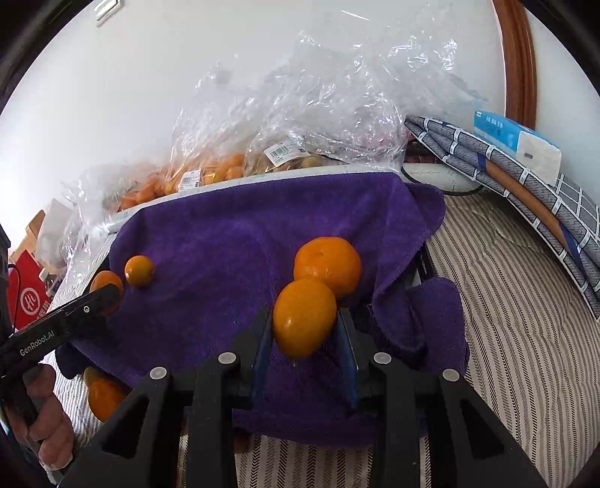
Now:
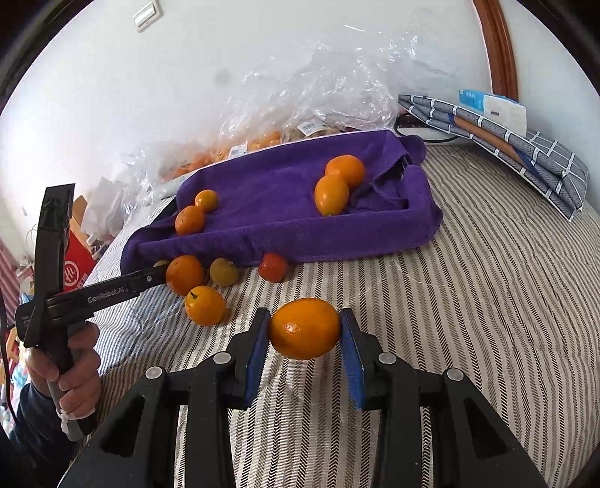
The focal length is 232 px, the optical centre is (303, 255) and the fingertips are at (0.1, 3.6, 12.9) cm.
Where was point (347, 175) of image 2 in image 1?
[331, 277]
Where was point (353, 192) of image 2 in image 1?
[343, 303]
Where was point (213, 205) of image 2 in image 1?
[146, 280]
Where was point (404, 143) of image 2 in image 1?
[416, 195]
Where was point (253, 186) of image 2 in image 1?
[201, 246]
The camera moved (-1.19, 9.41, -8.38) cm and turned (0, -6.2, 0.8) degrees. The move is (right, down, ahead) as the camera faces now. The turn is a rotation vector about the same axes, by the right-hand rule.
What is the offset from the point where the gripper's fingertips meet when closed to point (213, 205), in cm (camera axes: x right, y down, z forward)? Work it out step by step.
Same point in image 1: (146, 280)
Lens distortion: too large to triangulate
Estimated depth ≈ 29.1 cm
Right of the camera ≈ -12.1 cm
Down from the camera ≈ -6.8 cm
From the fingertips = (right, down, depth) − fingertips = (-12.1, -6.8, 29.1) − (0.1, 3.6, 12.9) = (-12.2, -10.4, 16.2) cm
Between the fingers? no
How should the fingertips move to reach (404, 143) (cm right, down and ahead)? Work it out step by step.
Same point in image 1: (416, 195)
Lens distortion: too large to triangulate
Estimated depth ≈ 26.0 cm
Right of the camera ≈ 13.4 cm
Down from the camera ≈ -15.0 cm
From the fingertips = (right, down, depth) − fingertips = (13.4, -15.0, 26.0) − (0.1, 3.6, 12.9) = (13.3, -18.6, 13.1) cm
Between the fingers? no
